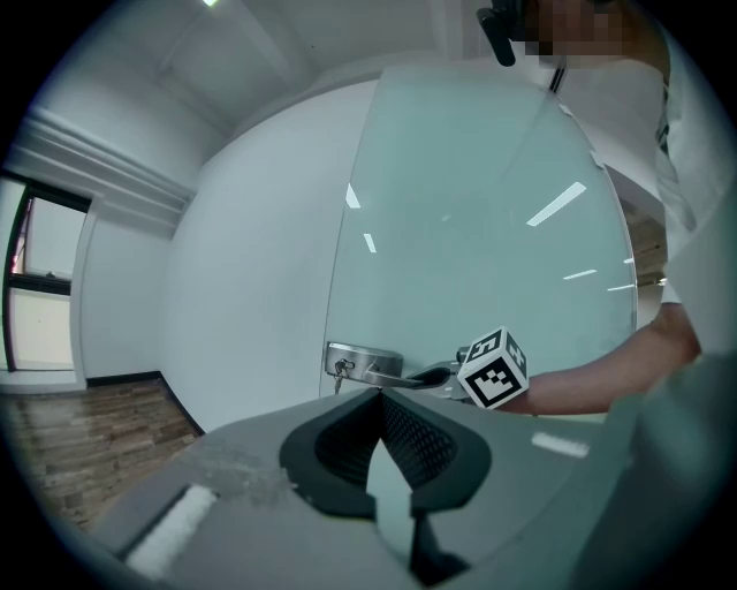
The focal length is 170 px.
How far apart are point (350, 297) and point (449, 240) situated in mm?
249

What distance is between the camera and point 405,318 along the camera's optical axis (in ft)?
1.16

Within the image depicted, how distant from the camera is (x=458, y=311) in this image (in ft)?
1.07

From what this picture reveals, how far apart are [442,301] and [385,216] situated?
23.0cm

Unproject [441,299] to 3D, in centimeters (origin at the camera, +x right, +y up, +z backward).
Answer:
(14.1, -0.5, -33.7)

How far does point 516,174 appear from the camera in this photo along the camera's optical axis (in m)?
0.30

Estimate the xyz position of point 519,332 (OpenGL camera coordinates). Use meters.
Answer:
(0.302, -0.073, -0.289)

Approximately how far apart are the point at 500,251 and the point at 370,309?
0.30 meters

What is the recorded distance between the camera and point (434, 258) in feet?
1.14

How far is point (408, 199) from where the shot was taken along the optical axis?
14.52 inches

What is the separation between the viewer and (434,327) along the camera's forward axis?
0.34m

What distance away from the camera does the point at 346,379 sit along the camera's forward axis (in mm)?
364

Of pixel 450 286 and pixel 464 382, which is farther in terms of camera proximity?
pixel 450 286

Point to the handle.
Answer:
(379, 370)

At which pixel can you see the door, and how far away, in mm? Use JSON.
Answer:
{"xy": [485, 229], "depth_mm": 321}

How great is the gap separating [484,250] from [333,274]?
339 mm

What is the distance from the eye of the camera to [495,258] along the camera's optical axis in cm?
31.3
